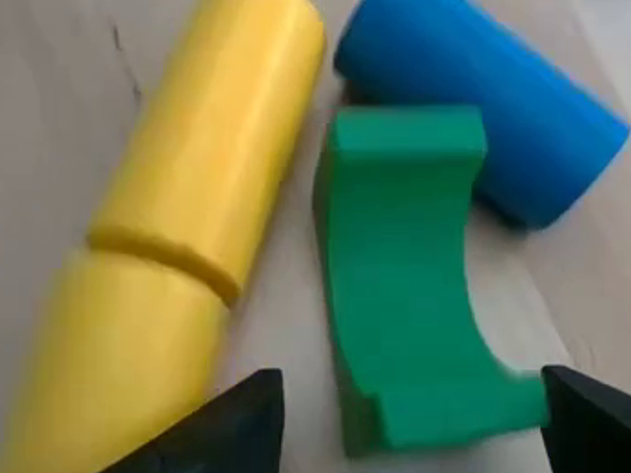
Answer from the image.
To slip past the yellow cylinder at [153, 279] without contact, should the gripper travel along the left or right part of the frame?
Right
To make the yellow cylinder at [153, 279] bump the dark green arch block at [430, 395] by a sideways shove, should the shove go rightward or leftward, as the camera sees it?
Rightward
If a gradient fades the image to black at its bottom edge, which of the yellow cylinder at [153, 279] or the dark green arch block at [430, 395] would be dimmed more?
The dark green arch block
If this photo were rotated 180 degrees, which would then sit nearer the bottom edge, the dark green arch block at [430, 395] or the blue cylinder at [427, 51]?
The blue cylinder
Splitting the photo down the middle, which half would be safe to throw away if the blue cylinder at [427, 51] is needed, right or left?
Left
